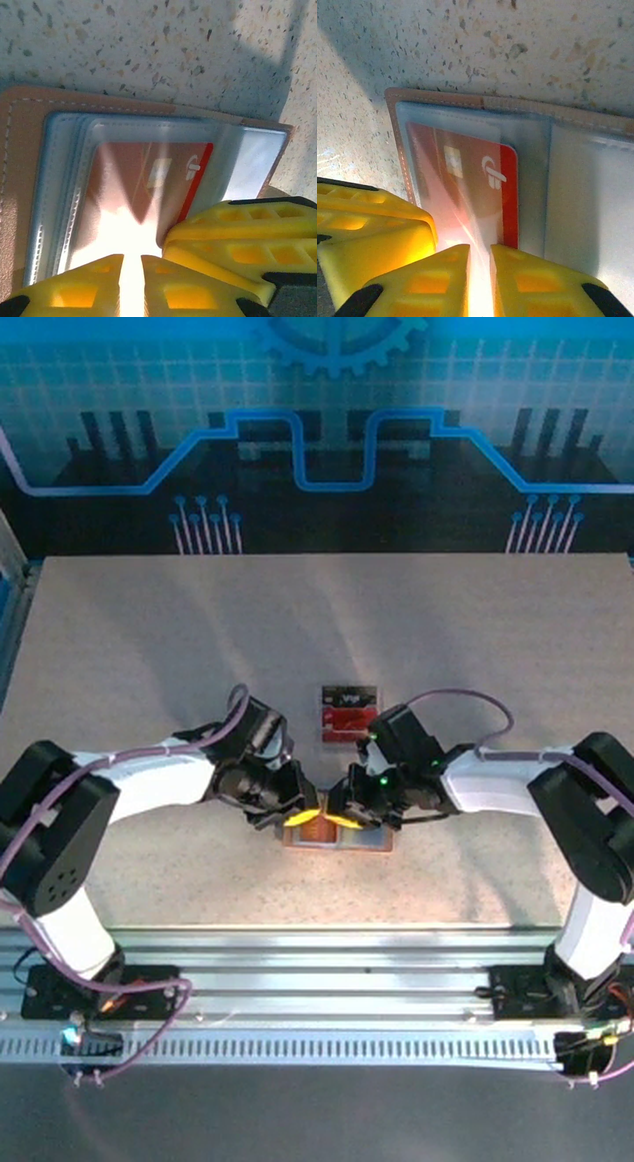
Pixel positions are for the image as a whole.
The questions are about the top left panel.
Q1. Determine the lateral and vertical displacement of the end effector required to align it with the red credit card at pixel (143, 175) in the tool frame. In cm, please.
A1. 0.3 cm to the right / 3.0 cm up

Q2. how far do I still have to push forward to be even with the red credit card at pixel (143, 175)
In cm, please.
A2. 1.2 cm

